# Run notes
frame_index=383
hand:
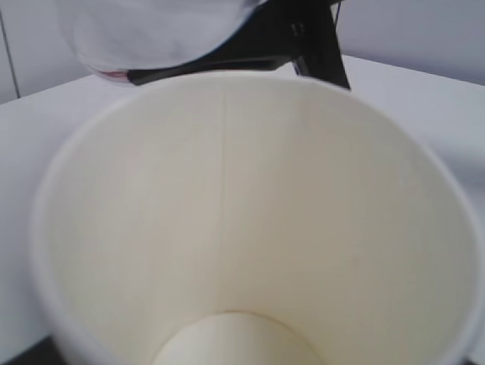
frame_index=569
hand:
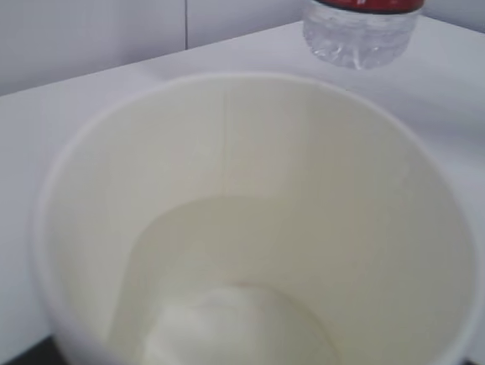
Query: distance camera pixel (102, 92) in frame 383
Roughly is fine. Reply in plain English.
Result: 17 in, roughly.
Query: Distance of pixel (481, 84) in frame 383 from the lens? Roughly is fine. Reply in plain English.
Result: That's 22 in.
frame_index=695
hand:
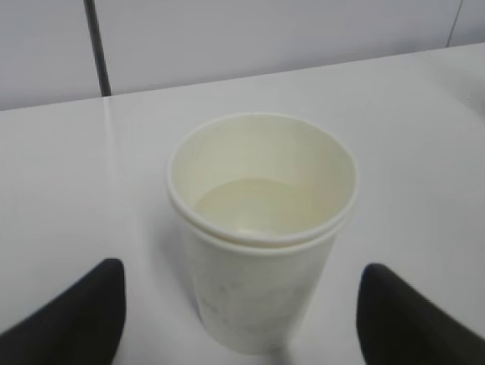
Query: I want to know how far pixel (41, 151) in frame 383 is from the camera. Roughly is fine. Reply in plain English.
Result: I'd say 13 in.
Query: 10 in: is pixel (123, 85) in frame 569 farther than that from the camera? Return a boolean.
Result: True
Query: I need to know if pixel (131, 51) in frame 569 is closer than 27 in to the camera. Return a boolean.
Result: True
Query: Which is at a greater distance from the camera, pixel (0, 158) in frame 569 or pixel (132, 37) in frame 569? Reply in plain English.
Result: I'd go with pixel (132, 37) in frame 569.
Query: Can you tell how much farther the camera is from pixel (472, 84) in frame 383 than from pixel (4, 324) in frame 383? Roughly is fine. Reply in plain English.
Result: About 13 in further away.
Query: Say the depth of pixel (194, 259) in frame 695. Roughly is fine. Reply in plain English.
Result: That's 7 in.
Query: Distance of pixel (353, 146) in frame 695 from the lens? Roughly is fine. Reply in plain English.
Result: It's roughly 13 in from the lens.
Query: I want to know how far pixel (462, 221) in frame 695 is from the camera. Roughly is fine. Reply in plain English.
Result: Roughly 11 in.
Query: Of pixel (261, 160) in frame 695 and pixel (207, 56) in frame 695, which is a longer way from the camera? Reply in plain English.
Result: Farther: pixel (207, 56) in frame 695
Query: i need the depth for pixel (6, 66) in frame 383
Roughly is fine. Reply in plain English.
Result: I'd estimate 16 in.
